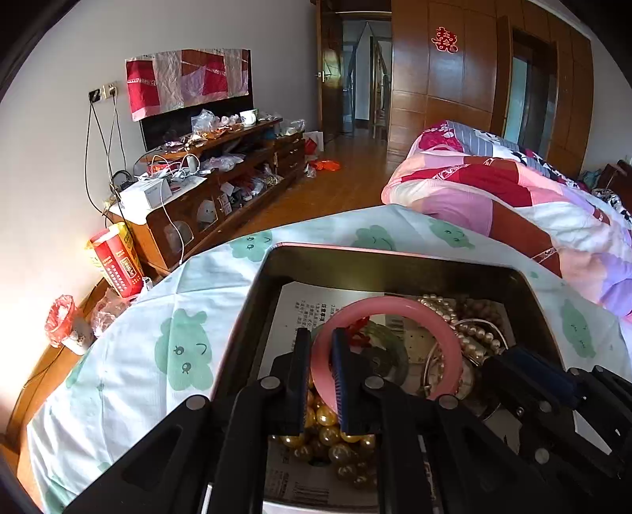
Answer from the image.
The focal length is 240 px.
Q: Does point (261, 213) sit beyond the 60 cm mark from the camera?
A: Yes
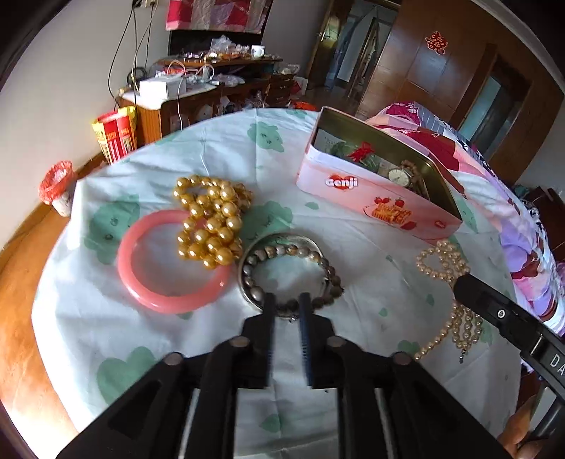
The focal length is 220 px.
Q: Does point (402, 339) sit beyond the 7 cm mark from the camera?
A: Yes
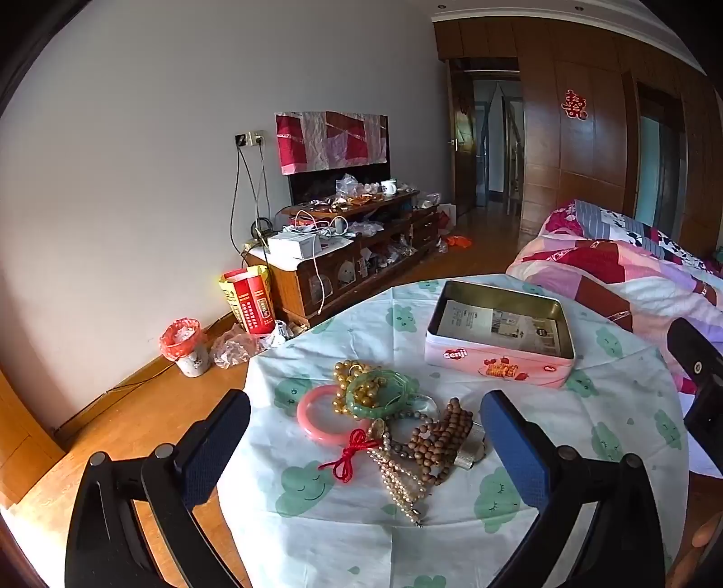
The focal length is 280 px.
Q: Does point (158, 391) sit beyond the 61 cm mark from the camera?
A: Yes
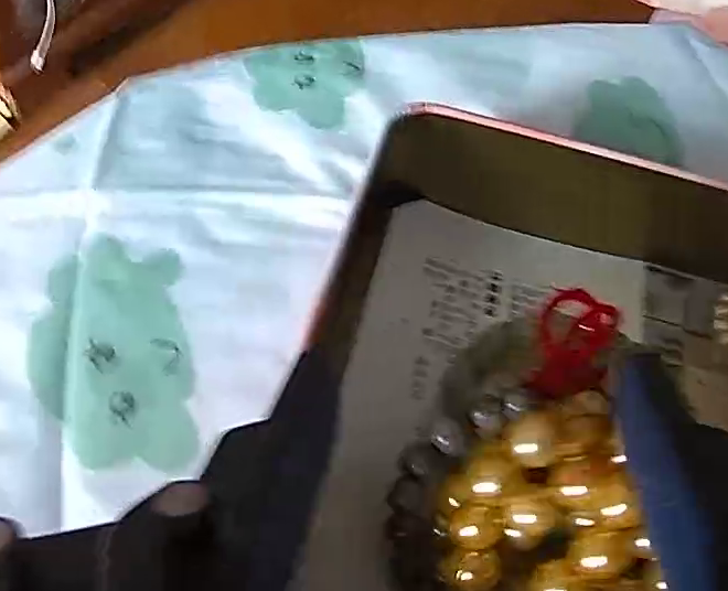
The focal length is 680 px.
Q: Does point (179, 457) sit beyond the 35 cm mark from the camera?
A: No
